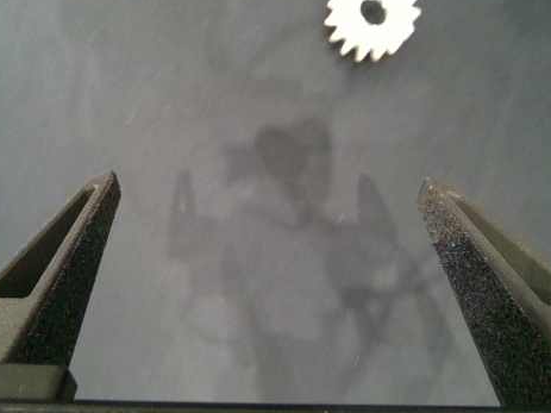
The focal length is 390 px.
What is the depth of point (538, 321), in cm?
7.3
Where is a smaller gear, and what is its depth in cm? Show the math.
Pixel: (375, 13)
Edge pixels: (325, 23), (413, 23)
Size in the image = 413 - 325 = 88 px
Actual size ~ 4.3 cm
Distance from the camera = focal length * actual size / size in the image = 390 * 4.3 / 88 = 19.1 cm
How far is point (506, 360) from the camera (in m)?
0.081
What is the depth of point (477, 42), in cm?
20.9
